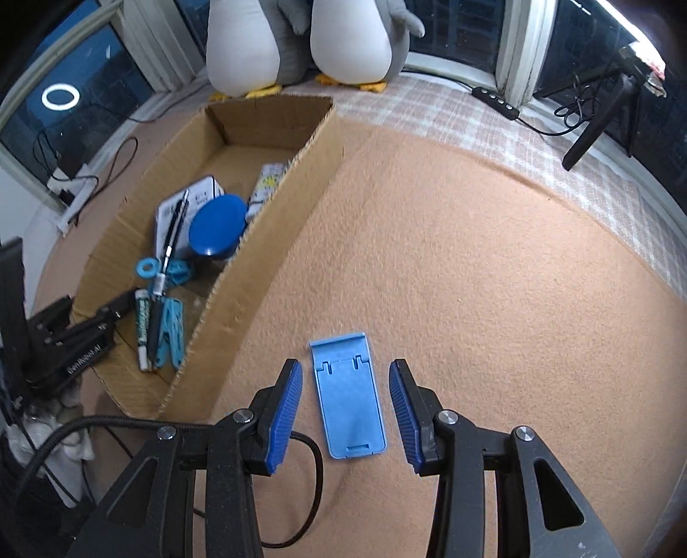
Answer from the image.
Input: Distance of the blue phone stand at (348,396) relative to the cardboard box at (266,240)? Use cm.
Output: 10.7 cm
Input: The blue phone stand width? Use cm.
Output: 3.6 cm
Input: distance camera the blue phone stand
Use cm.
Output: 15.2 cm
